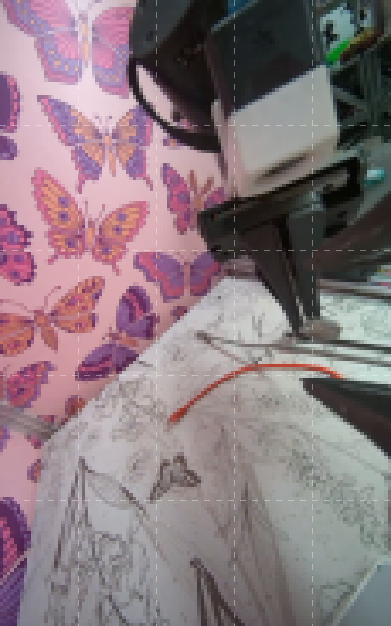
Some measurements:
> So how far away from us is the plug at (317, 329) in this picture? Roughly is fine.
14 centimetres
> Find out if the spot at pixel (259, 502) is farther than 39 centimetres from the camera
no
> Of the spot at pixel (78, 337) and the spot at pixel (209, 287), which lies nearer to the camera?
the spot at pixel (78, 337)
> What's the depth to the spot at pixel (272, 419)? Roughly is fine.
32 centimetres
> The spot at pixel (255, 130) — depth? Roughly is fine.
7 centimetres
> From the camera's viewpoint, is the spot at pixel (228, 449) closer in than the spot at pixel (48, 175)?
yes
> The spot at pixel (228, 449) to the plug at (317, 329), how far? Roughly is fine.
27 centimetres
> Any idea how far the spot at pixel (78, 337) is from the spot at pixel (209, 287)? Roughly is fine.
41 centimetres
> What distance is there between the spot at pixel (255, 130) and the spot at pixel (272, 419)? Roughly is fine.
34 centimetres
